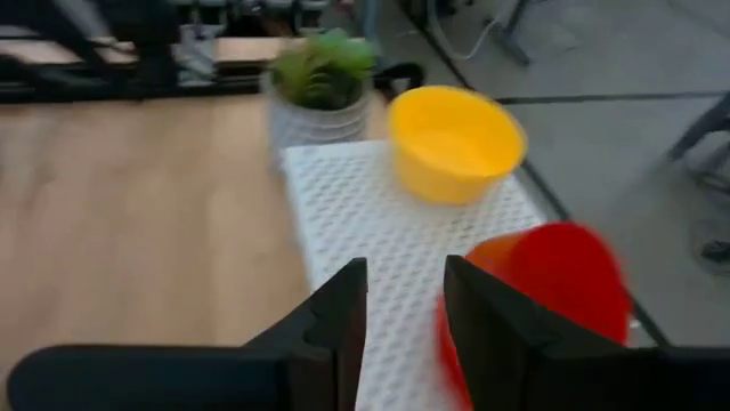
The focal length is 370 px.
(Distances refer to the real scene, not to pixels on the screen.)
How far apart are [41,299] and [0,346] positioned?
4.6 cm

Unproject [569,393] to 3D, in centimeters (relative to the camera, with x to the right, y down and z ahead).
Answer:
(2.8, 2.5, 5.0)

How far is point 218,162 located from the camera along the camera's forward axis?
0.505 meters

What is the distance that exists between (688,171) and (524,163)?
40.97 inches

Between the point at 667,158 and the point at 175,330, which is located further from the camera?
the point at 667,158

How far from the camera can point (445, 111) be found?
14.26 inches

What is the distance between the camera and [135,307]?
14.40 inches

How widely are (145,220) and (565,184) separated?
6.467 feet

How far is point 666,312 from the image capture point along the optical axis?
4.850 feet

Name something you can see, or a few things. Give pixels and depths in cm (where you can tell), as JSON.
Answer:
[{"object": "red mini bowl", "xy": [548, 291]}, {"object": "white pot", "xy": [324, 80], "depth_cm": 40.3}, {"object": "yellow mini bowl", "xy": [453, 143], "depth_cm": 36.9}]

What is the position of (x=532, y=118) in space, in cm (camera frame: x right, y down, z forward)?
(100.8, -55.2, 226.3)

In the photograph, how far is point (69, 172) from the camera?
458 millimetres

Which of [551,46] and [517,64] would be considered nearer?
[517,64]

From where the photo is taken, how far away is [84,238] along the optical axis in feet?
1.329

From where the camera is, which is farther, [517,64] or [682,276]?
[517,64]

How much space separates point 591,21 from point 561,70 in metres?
1.201

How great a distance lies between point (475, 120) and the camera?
35.7 centimetres

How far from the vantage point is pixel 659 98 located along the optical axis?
2663mm
